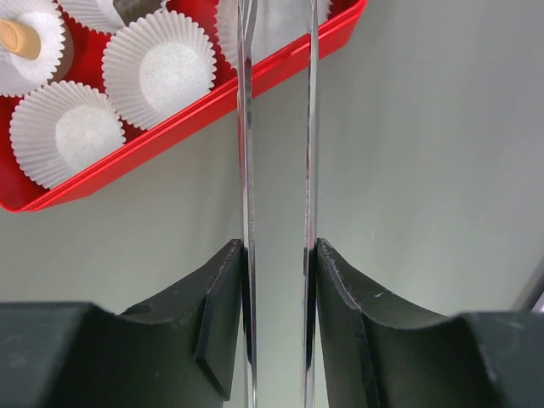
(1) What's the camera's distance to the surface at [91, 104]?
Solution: 23.8 cm.
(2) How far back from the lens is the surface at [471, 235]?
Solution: 24.6 cm.
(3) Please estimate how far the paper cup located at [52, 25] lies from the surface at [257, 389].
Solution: 31.4 cm.
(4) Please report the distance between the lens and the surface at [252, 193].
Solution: 25.2 cm.
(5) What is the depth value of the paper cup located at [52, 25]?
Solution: 21.5 cm.
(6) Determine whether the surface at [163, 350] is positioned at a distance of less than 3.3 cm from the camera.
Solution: No.
